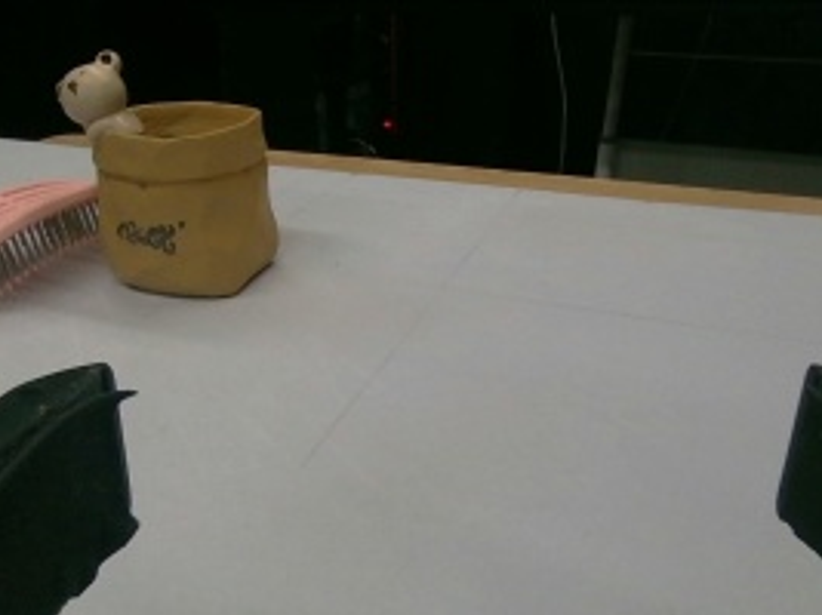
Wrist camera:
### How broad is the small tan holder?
3.0 inches

